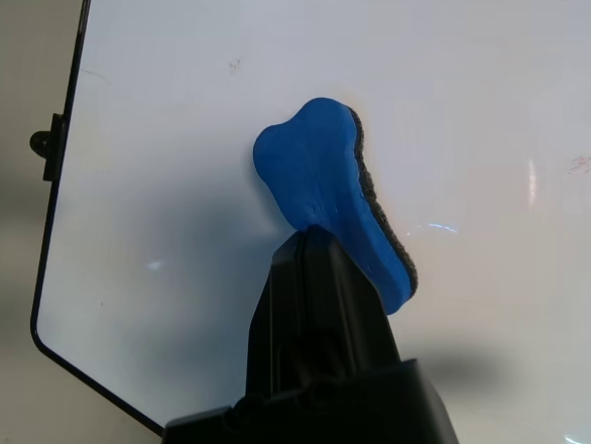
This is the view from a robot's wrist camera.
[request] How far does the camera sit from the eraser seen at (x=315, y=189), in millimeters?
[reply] 132 mm.
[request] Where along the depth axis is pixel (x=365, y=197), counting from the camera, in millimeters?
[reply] 131 mm.
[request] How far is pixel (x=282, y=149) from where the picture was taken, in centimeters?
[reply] 13.5 cm.
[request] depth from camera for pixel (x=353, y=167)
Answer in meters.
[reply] 0.130 m.
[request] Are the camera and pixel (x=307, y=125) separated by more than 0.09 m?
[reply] Yes.
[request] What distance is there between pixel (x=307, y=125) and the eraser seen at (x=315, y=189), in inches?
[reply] 0.9 in.
